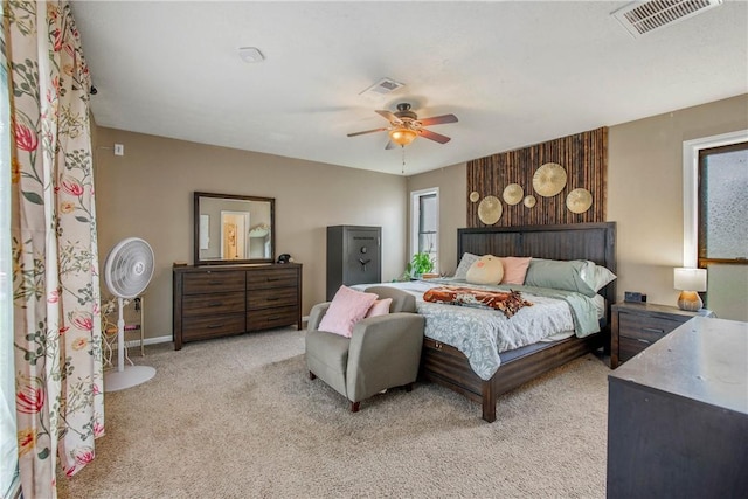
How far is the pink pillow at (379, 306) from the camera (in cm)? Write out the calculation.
Endpoints: (366, 317), (392, 299)
Actual span ≈ 26.9 cm
Span in pixels = √((392 − 366)² + (317 − 299)²) = 32 px
Focal length ≈ 330 px
Depth = focal length × actual span / span in pixels = 330 × 26.9 / 32 = 277.4 cm
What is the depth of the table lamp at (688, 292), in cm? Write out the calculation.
Endpoints: (689, 267), (689, 311)
Actual span ≈ 39.0 cm
Span in pixels = 311 − 267 = 44 px
Depth = focal length × actual span / span in pixels = 330 × 39.0 / 44 = 292.5 cm
